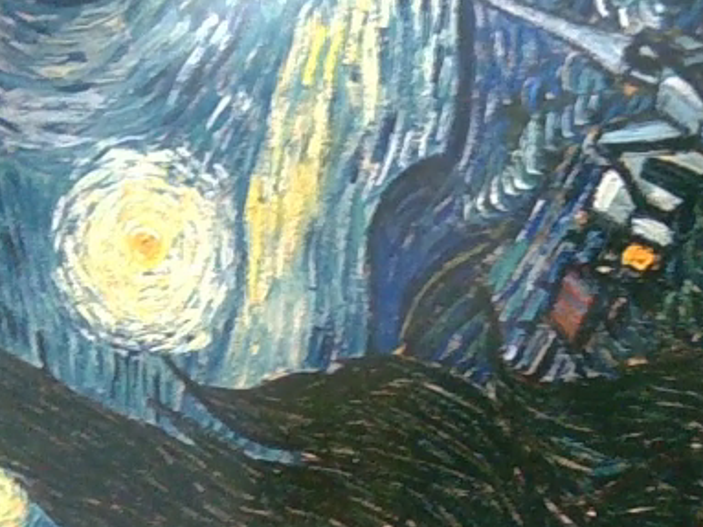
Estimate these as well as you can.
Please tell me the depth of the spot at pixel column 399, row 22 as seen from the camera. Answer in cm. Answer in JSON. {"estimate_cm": 9.1}
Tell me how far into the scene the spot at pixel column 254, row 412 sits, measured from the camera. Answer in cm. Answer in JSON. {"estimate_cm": 10.5}
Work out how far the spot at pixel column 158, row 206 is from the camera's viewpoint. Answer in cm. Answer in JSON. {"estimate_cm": 10.7}
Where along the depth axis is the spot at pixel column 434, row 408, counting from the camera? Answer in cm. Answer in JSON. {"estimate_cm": 9.5}
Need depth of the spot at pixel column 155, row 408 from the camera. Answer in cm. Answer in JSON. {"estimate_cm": 11.0}
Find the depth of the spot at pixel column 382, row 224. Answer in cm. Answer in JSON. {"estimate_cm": 9.5}
